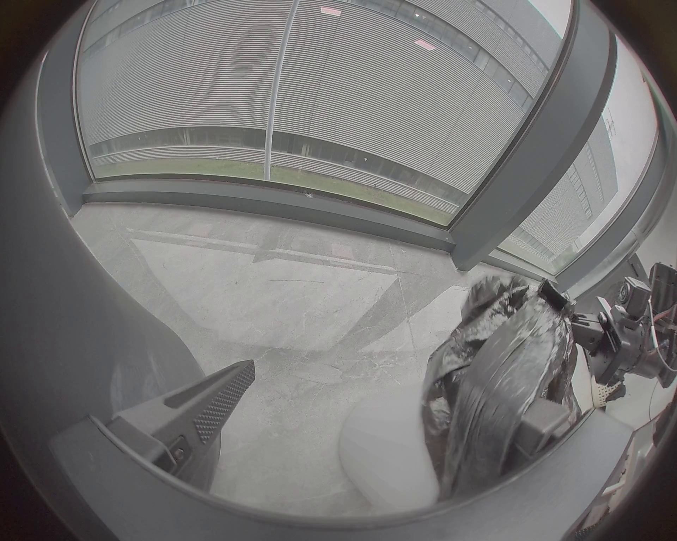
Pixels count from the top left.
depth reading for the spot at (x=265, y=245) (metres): 0.39
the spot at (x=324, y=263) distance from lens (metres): 0.41
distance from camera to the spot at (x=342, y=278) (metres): 0.40
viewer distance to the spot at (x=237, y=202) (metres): 0.41
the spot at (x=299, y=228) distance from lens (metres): 0.45
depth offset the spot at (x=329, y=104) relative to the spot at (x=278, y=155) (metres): -0.09
